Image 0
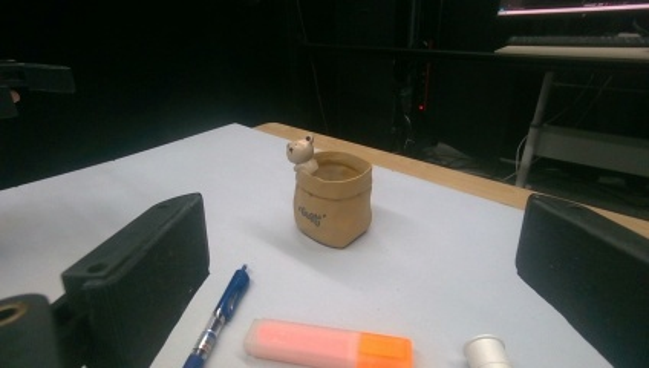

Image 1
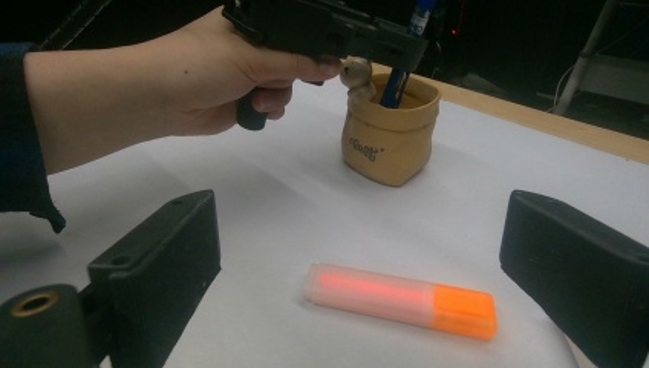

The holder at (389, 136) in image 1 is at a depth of 27.0 centimeters.
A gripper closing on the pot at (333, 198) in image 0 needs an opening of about 7.6 centimeters.
